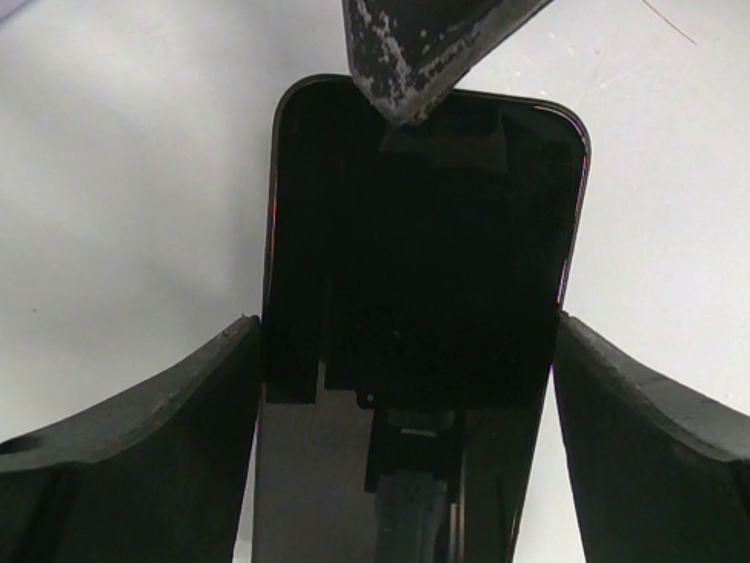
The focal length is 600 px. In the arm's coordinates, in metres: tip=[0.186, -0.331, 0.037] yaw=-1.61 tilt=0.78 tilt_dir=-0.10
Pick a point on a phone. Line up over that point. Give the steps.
Phone: at (420, 240)
Where the gripper would land: (408, 324)
Offset right in the picture ~ 0.002 m
Offset up in the picture ~ 0.022 m
Picture right, in the arm's axes = (cos(yaw), sin(yaw)) = (cos(-1.61), sin(-1.61)) = (-0.039, -0.999)
Picture up, in the arm's axes = (-sin(yaw), cos(yaw)) = (0.999, -0.039)
Move = offset right * picture right + offset up * picture up = 0.002 * (-0.039, -0.999) + 0.022 * (0.999, -0.039) = (0.022, -0.003) m
New position = tip + move = (0.186, -0.331) + (0.022, -0.003) = (0.208, -0.334) m
Distance to move = sqrt(0.022**2 + (-0.003)**2) = 0.022 m
Already lined up (within 0.02 m)? 0.022 >= 0.02, so no
